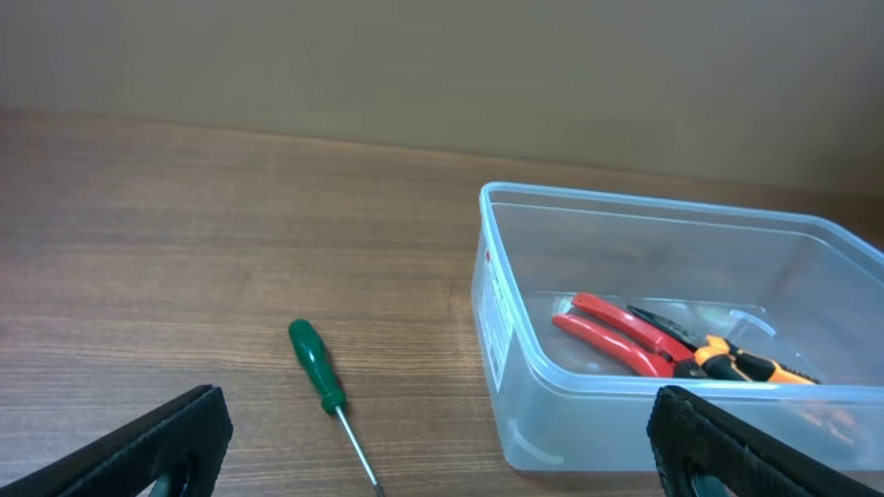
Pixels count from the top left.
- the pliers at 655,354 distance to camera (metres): 0.331
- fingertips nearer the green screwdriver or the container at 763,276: green screwdriver
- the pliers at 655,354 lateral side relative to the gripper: right
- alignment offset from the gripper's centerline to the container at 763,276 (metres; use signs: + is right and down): 0.292, 0.129
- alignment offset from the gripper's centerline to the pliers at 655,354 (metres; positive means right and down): 0.157, 0.143
